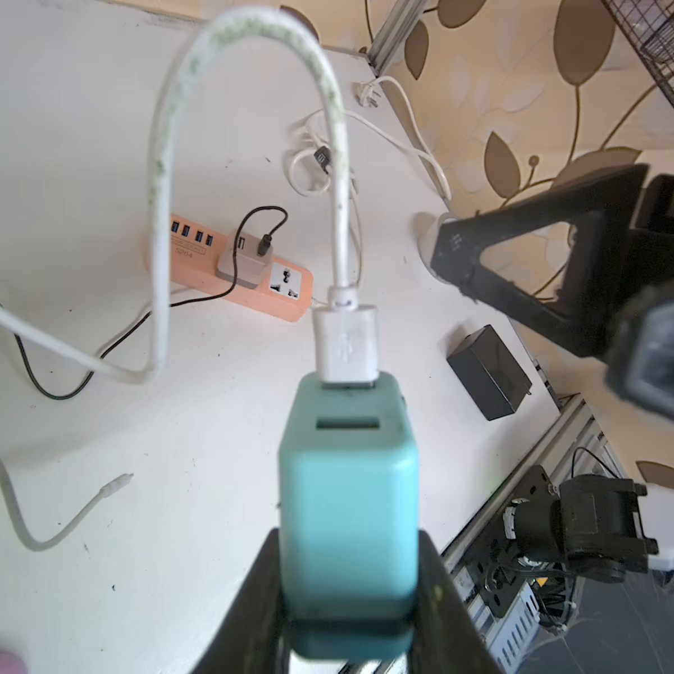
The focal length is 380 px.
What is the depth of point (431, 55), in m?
0.693
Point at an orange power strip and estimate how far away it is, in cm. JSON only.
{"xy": [195, 261], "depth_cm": 34.8}
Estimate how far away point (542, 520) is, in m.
0.416
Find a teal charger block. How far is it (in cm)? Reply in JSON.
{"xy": [349, 495], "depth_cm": 7.1}
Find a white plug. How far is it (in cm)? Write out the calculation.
Location: (346, 344)
Edge pixels: (315, 347), (377, 344)
Size in pixels = sqrt((377 - 315)**2 + (347 - 344)**2) = 62 px
Actual size ~ 1.5 cm
Depth = focal length * actual size / size in pixels = 380 * 1.5 / 62 = 9.2 cm
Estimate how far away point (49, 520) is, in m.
0.256
